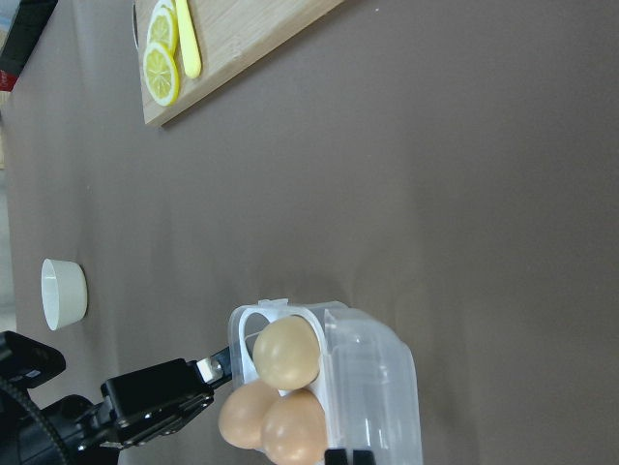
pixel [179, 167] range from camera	46.8 cm.
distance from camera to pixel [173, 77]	41.1 cm.
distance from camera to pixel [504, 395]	22.0 cm.
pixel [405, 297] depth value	26.2 cm.
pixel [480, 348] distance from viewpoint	22.8 cm.
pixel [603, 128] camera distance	18.4 cm.
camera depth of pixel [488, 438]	22.7 cm.
